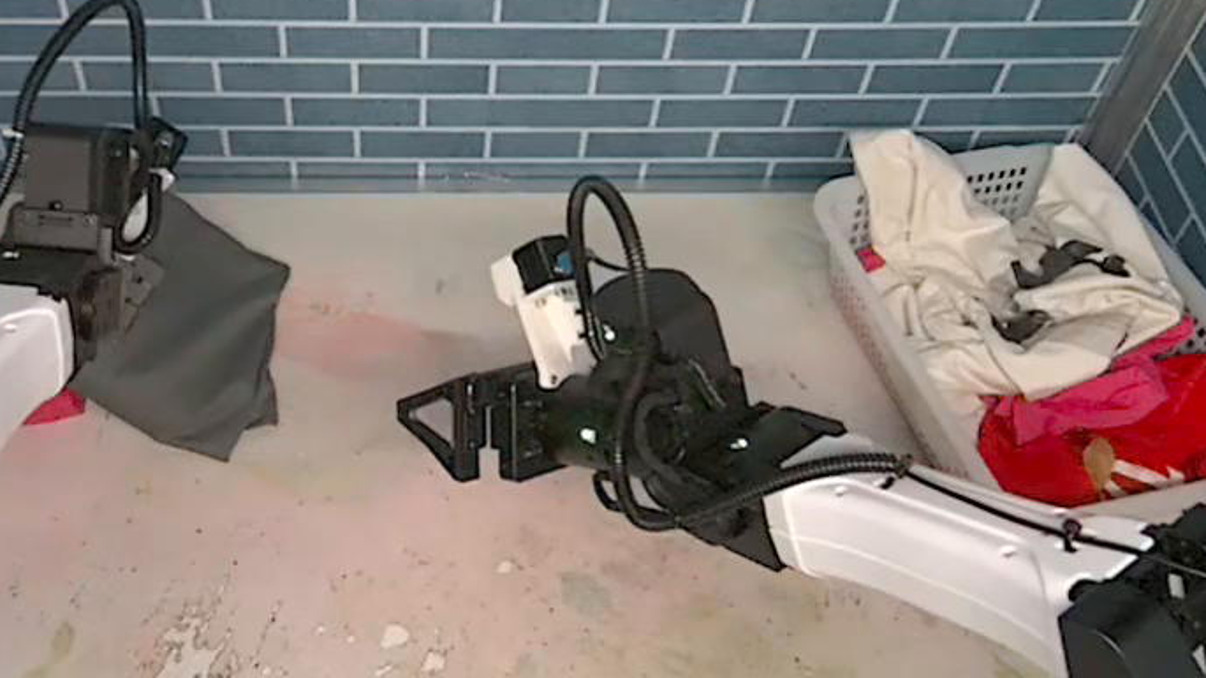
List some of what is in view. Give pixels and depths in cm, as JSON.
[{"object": "white t shirt", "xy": [1041, 298], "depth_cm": 102.0}]
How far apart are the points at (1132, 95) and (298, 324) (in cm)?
77.5
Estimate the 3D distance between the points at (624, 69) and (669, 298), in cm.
50.3
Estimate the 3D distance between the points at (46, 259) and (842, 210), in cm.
68.5
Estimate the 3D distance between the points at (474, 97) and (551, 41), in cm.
8.5
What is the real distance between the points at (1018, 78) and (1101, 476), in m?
0.401
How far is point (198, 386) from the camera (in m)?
1.054
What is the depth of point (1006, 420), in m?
1.024
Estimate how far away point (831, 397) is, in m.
1.089
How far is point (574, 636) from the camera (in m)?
0.950
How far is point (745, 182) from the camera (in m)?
1.293
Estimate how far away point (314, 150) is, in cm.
124.5
